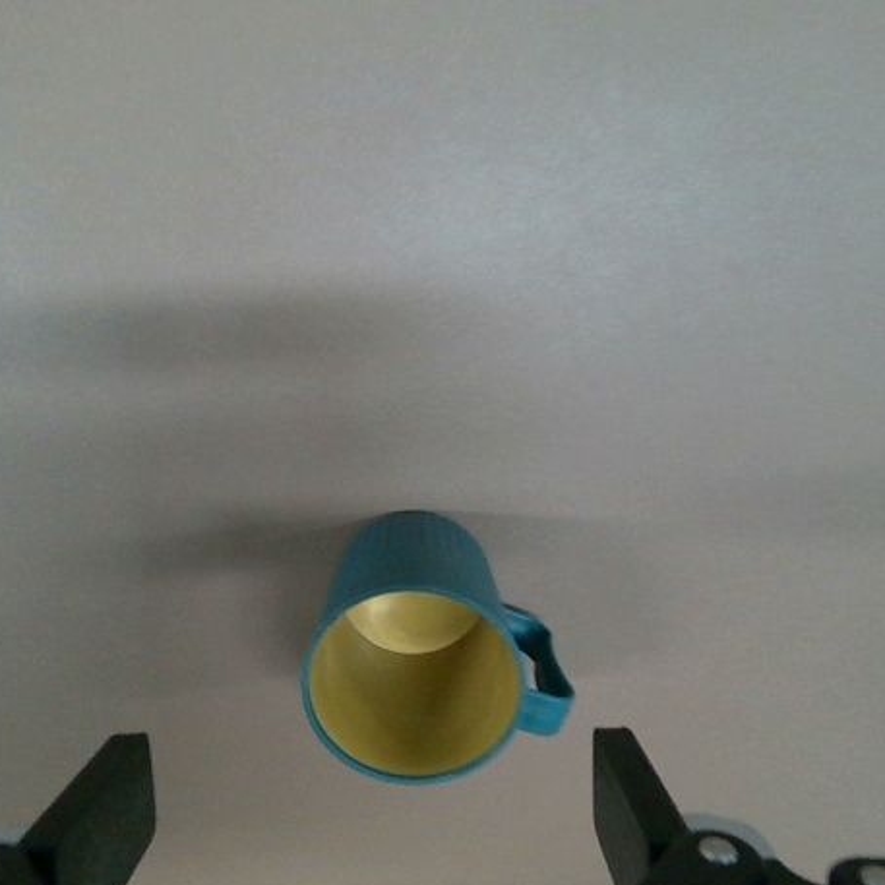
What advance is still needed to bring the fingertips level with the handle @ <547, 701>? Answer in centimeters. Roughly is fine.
13 cm forward.
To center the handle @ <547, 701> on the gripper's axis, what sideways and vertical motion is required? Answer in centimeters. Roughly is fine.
Go 6 cm to the right and 5 cm down.
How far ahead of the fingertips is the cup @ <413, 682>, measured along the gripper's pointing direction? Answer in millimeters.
That'd be 187 mm.
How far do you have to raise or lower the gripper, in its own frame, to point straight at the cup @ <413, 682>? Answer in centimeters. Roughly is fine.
The TCP, moving up or down in the gripper's own frame to center on the cup @ <413, 682>, needs to go 6 cm down.
